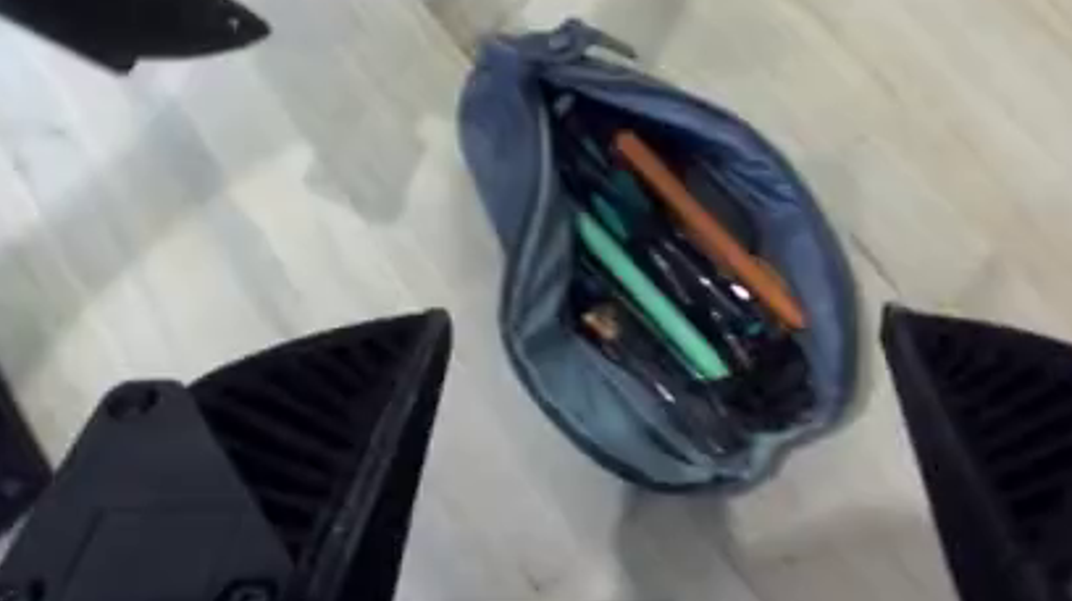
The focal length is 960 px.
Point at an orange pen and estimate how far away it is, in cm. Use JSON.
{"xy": [708, 232], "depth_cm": 41.0}
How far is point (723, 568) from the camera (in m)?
0.42
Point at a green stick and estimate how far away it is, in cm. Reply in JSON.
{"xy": [650, 300], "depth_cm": 40.8}
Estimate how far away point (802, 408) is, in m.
0.40
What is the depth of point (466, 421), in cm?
45.0
